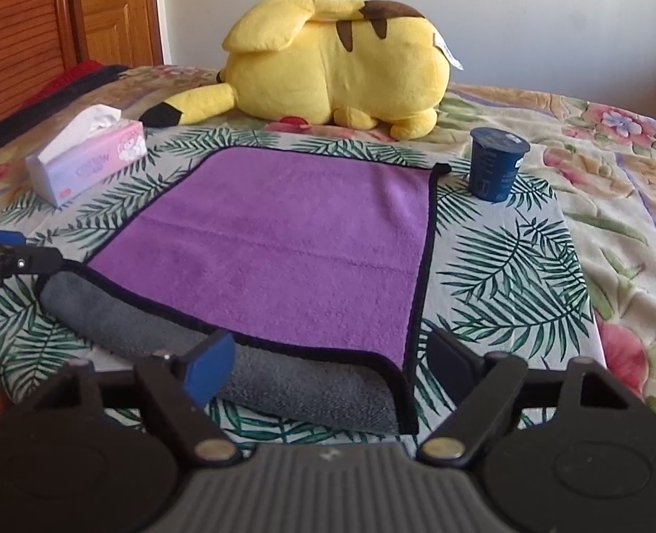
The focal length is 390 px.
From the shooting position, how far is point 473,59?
129.1cm

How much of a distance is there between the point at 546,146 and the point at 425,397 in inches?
20.33

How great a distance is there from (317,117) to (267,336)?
0.43m

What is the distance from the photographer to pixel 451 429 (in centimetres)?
6.3

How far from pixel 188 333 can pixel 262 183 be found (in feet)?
0.68

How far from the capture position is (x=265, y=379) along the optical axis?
21.2 centimetres

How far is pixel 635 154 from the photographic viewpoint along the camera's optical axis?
553 mm

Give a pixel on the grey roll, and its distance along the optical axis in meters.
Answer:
[277,380], 0.210 meters

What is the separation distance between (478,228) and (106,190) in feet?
1.35

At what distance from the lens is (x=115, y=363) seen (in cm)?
22.6

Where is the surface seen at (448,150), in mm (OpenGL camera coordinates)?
(174, 166, -525)

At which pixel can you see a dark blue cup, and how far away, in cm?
(495, 165), 35.8 cm

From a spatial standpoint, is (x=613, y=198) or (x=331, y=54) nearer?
(x=613, y=198)

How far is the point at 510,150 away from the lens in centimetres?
34.7

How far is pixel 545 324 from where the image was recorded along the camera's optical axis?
0.26m

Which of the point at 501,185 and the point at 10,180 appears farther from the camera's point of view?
the point at 10,180

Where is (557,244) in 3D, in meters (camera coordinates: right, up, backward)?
(0.222, 0.018, -0.330)

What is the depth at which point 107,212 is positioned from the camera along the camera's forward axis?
36.6 centimetres
